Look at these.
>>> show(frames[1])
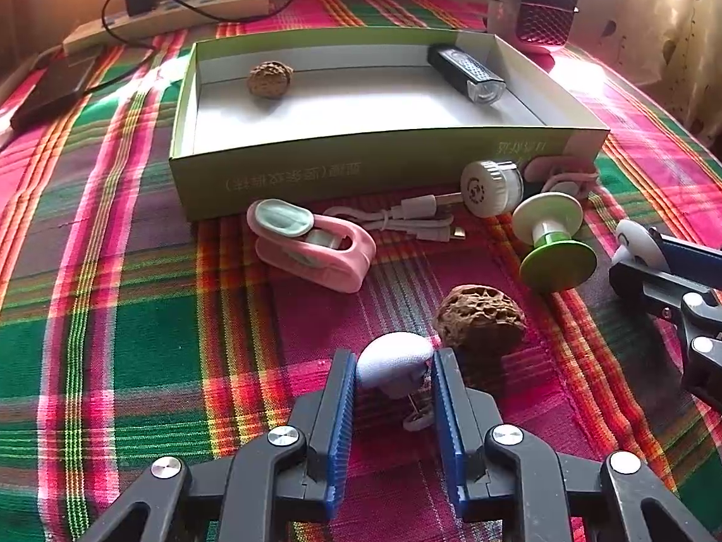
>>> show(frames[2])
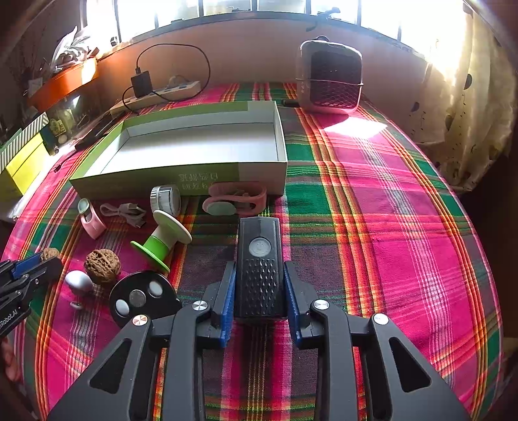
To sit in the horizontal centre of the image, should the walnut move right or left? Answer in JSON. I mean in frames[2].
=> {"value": "right"}
